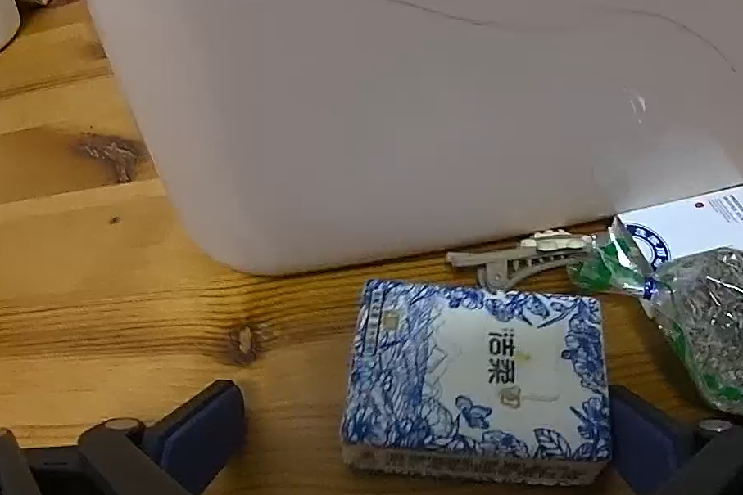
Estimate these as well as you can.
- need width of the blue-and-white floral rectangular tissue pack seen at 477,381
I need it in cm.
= 6.1
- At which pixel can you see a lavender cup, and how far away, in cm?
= can't see any lavender cup
